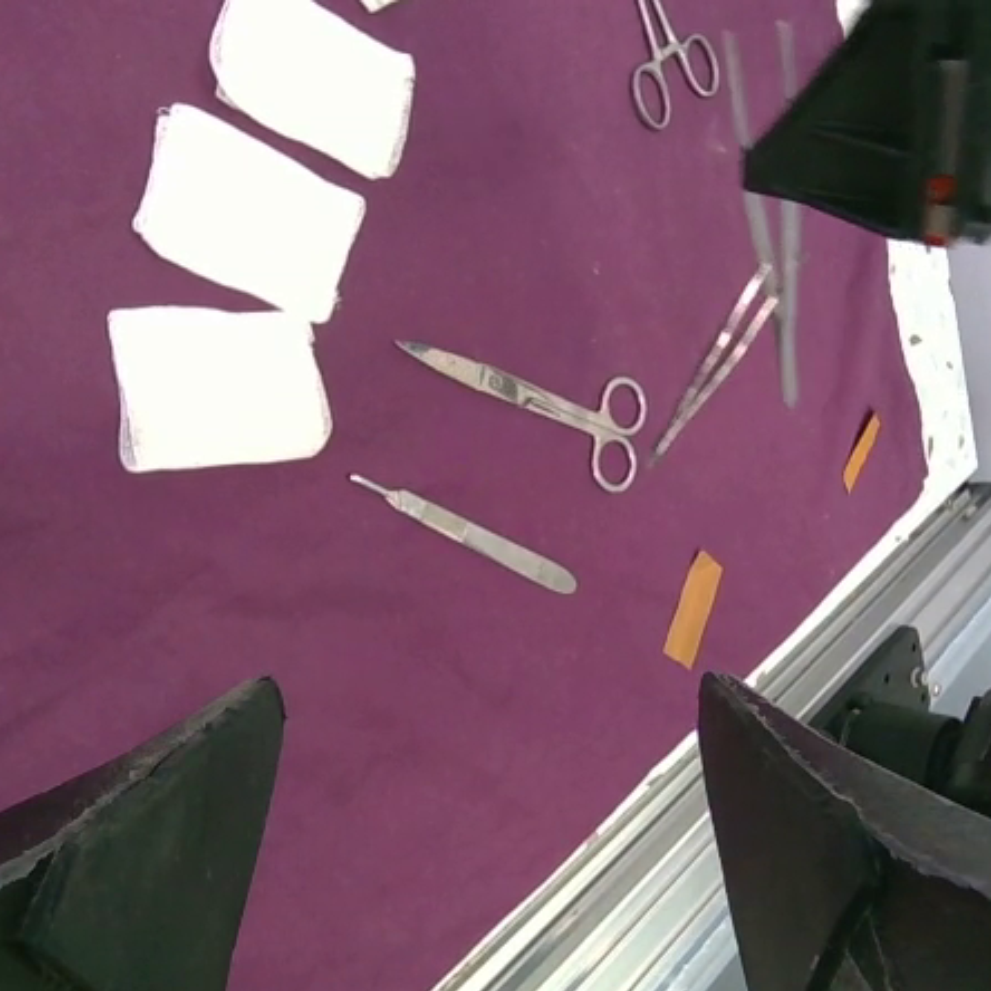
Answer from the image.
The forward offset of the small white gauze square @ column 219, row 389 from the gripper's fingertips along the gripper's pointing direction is 14 cm.
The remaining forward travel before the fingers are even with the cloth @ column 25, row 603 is 7 cm.
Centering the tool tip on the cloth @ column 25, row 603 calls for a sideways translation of 14 cm left.
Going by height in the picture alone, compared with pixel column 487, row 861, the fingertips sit higher.
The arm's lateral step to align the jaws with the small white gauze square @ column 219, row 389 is 9 cm left.
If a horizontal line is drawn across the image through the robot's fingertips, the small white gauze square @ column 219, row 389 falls above it.
